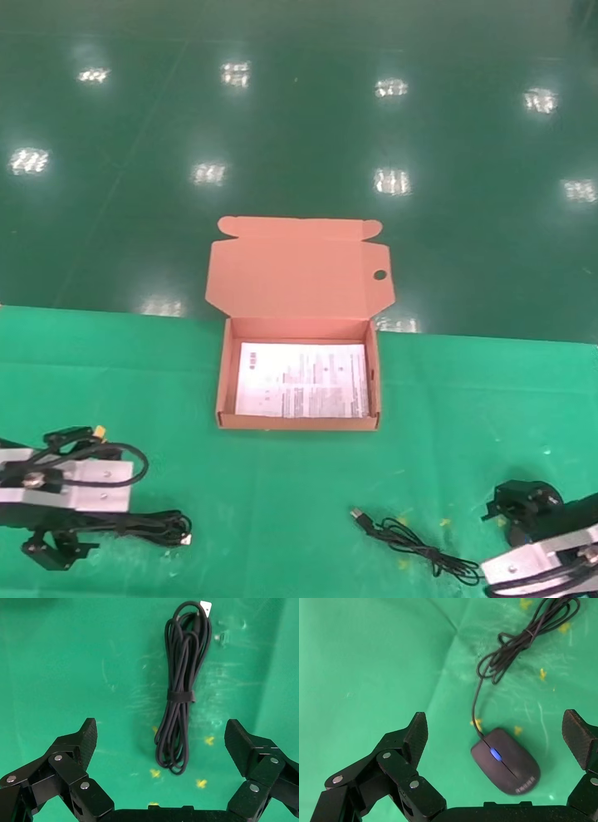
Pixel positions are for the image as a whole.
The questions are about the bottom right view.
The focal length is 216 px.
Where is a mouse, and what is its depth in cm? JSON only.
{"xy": [506, 761], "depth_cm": 28.1}
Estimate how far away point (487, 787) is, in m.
0.31
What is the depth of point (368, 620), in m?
0.21
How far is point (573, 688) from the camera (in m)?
0.28
